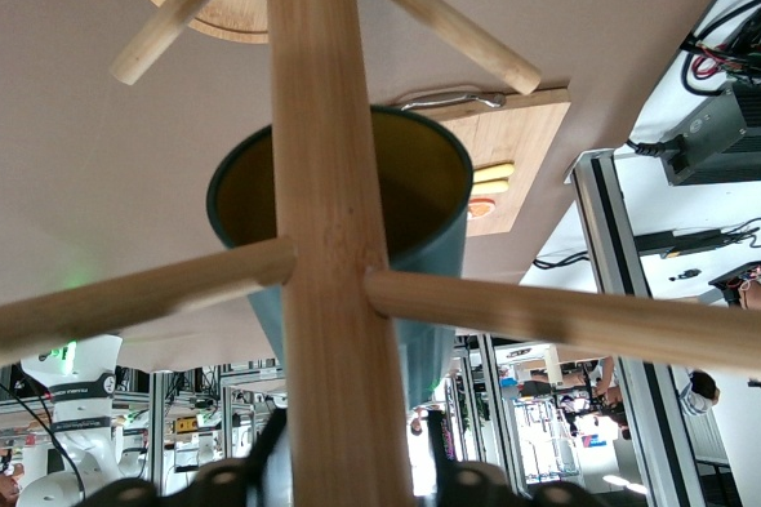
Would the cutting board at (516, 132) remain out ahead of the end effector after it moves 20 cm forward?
yes
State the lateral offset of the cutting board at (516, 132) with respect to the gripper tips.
right 13.4 cm
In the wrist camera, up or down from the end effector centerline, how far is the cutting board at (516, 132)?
up 16.4 cm
